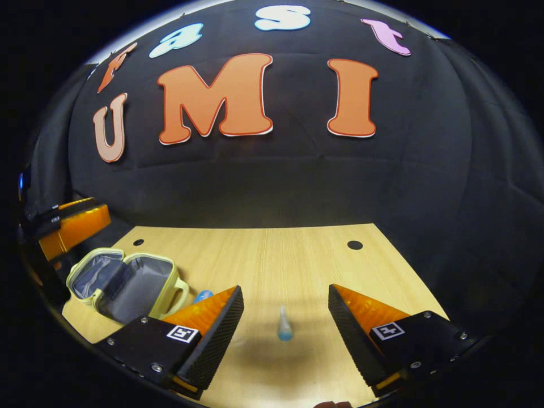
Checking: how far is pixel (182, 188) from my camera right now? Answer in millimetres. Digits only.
574
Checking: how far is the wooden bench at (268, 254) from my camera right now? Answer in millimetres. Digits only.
526
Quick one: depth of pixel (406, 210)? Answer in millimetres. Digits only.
580
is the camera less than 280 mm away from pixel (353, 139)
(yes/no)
no
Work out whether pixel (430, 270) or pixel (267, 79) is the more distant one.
pixel (430, 270)
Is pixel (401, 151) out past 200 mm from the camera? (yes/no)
yes
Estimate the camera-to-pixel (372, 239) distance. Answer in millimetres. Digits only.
552
